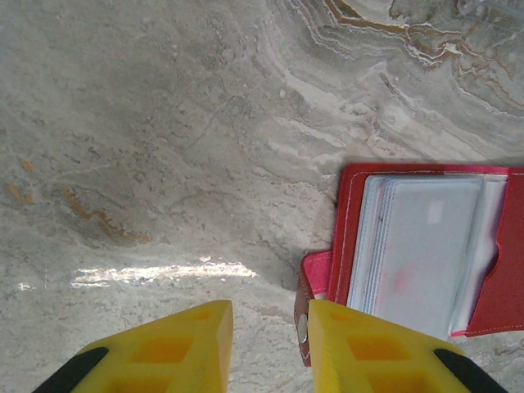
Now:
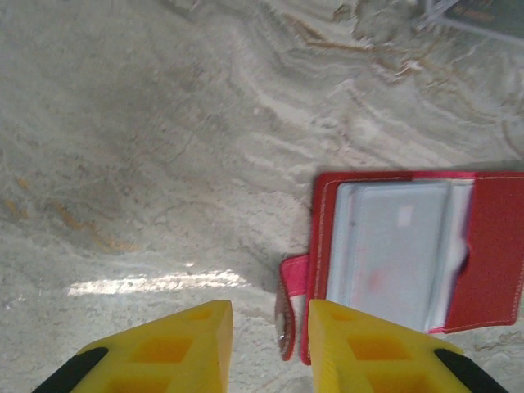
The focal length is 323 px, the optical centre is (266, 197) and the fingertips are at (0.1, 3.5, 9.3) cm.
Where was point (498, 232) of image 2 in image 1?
out of view
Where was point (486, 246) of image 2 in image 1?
[515, 247]
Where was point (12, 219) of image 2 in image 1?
[16, 205]
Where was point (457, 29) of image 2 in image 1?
[499, 11]
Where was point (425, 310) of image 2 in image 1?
[450, 312]
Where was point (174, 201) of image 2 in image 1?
[191, 190]
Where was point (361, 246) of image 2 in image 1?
[388, 243]
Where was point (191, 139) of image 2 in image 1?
[212, 122]
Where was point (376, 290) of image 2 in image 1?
[401, 290]
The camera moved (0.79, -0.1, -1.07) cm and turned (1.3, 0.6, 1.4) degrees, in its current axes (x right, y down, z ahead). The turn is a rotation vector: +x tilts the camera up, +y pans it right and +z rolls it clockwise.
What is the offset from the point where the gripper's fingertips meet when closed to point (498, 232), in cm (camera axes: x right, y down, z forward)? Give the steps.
Same point in image 1: out of view, so can't triangulate
Depth by eye ≈ 19.8 cm
Right of the camera ≈ 14.5 cm
Down from the camera ≈ 2.2 cm
From the fingertips = (right, down, depth) − fingertips = (14.5, 2.2, 19.8) − (0.1, 3.5, 9.3) = (14.4, -1.3, 10.5) cm
Is that point where the fingertips would close? no
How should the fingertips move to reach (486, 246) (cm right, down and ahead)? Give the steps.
Same point in image 1: (515, 247)
Lens distortion: small
Without the rotation = (515, 247) rotated by (-1.3, -0.6, -1.4) degrees = (512, 248)
Shift in x = 512 − 486 = 26 px
Pixels from centre = 512 − 266 = 246 px
Depth = (focal length × move right − pixels from centre × move ahead) ÷ shift = (323 × 0.79 − 246 × (-1.07)) ÷ 26 = (255.17 − (-263.22)) ÷ 26 = 518.39 ÷ 26 = 19.9 cm
Right of the camera ≈ 13.8 cm
Down from the camera ≈ 3.1 cm
From the fingertips = (right, down, depth) − fingertips = (13.8, 3.1, 19.9) − (0.1, 3.5, 9.3) = (13.7, -0.4, 10.6) cm
Is that point where the fingertips would close? no
